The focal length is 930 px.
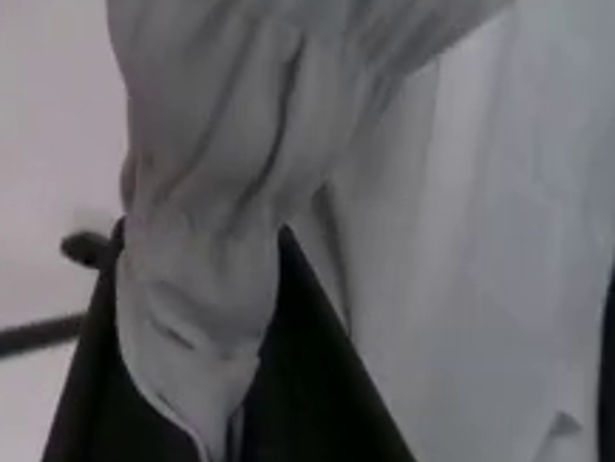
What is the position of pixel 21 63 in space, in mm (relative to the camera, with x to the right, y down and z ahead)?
(-372, -219, 1162)

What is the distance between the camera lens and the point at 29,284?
1.166 m

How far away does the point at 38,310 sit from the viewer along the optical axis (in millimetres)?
1161

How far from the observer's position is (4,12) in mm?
1168

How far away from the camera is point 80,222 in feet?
3.736

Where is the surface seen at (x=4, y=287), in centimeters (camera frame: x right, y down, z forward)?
(-40.3, 7.5, 118.0)

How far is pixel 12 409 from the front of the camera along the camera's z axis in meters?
1.179

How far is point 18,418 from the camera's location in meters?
1.178

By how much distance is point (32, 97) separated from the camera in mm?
1156

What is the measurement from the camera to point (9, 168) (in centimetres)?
117.1

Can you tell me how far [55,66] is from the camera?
1142 millimetres
